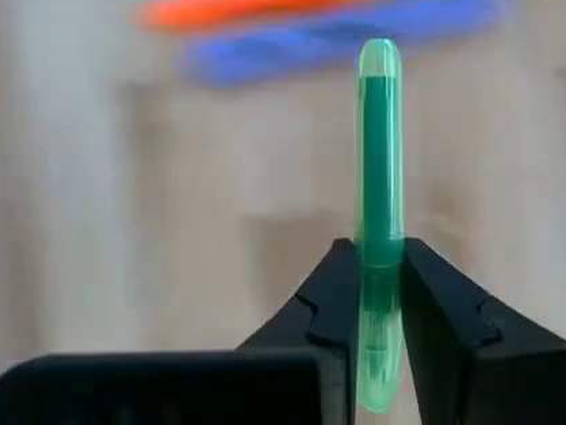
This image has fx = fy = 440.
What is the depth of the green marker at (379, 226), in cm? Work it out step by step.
Physical size ≈ 1.0 cm
Endpoints: (356, 226), (404, 226)
Apparent size = 404 − 356 = 48 px
Distance from the camera = focal length × physical size ÷ apparent size = 440 × 1.0 ÷ 48 = 9.2 cm
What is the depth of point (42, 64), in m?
0.172
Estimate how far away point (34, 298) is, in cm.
17.2
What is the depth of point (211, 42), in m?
0.174
